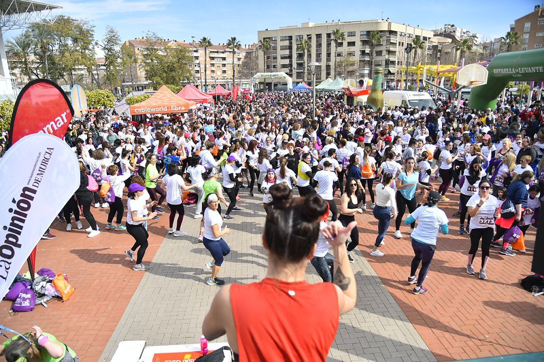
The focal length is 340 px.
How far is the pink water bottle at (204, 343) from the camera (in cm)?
405.9
